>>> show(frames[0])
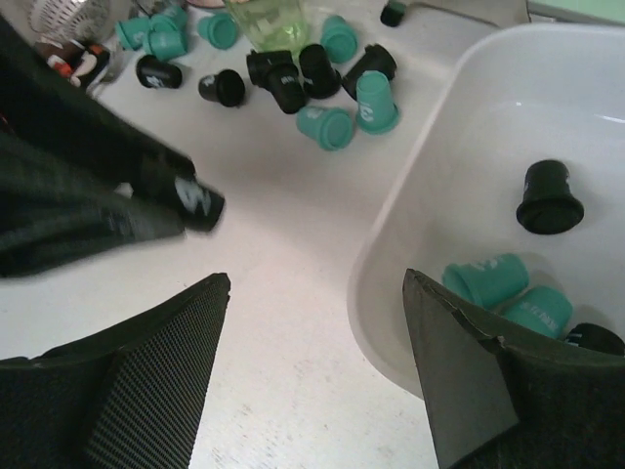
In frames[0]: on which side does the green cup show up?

left

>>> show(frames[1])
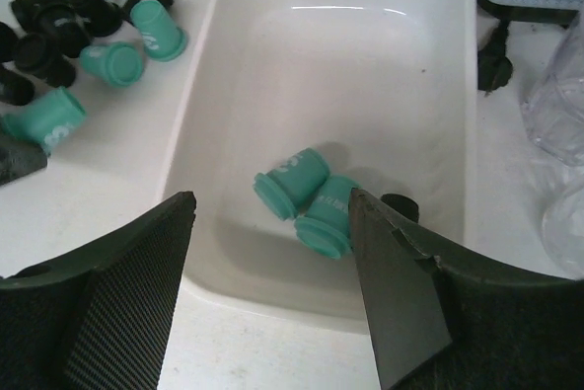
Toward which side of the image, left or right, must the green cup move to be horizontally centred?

right

